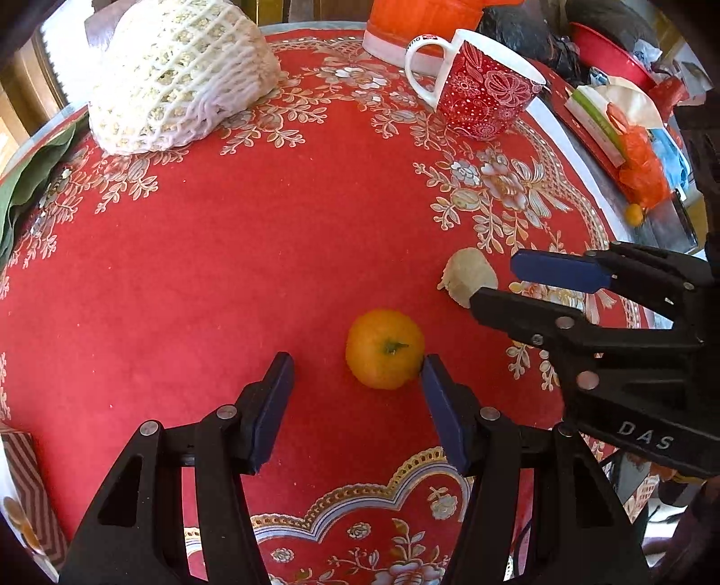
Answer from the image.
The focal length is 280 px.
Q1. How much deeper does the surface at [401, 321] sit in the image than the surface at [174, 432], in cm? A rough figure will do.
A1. about 5 cm

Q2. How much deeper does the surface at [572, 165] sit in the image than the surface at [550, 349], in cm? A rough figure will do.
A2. about 16 cm

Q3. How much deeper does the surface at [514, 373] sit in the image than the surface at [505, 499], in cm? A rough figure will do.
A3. about 10 cm

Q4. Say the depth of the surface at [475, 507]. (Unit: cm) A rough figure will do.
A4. about 4 cm

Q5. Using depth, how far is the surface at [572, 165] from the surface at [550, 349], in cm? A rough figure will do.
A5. about 31 cm

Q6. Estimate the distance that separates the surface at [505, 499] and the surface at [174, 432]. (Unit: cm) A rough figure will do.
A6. about 10 cm

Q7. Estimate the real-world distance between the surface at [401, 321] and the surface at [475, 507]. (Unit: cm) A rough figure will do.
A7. about 8 cm

